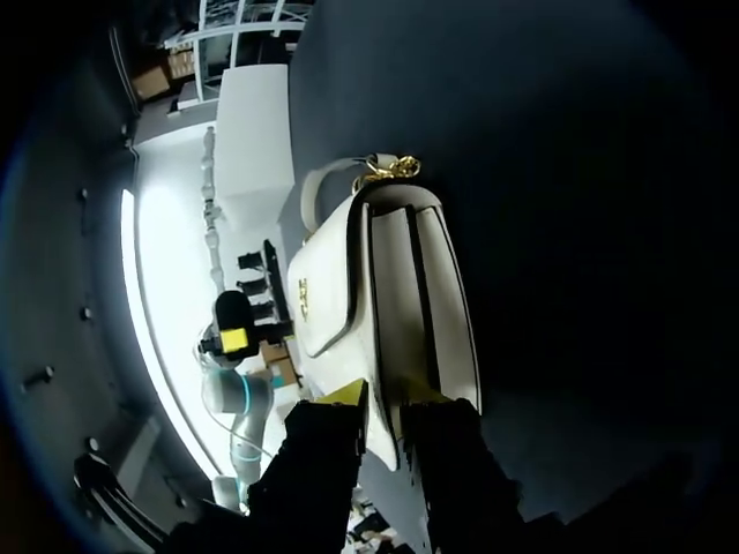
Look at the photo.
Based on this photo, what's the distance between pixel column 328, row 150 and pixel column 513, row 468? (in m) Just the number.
0.314
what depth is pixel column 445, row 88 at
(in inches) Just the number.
3.5
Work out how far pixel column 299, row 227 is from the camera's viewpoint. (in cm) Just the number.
40.8
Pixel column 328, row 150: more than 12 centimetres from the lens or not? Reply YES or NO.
YES
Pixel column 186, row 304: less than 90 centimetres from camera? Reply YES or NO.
NO
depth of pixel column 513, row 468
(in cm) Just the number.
9.8
